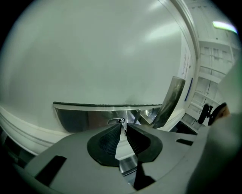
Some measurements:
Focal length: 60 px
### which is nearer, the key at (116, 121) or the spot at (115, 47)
The spot at (115, 47) is the nearer one.

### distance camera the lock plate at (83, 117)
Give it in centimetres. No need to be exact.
That's 8 cm.

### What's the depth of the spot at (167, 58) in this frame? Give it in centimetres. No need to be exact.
I'd estimate 12 cm.

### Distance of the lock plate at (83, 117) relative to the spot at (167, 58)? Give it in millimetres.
It's about 238 mm.

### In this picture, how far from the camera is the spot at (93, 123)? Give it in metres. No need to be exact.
Around 0.09 m.

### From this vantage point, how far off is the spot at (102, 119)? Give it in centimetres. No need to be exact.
10 cm.

